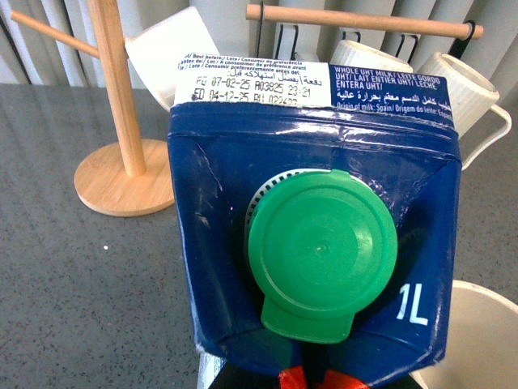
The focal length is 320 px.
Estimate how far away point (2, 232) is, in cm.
29.7
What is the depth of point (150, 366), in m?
0.227
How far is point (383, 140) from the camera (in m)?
0.075
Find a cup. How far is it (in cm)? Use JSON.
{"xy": [473, 95], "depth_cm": 28.6}
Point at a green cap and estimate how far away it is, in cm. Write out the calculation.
Pixel: (322, 239)
Opposite edges: (314, 171), (333, 342)
Apparent size = √((333 - 314)² + (342 - 171)²) = 172 px
Actual size ≈ 3.5 cm
Depth = focal length · actual size / apparent size = 320 · 3.5 / 172 = 6.5 cm
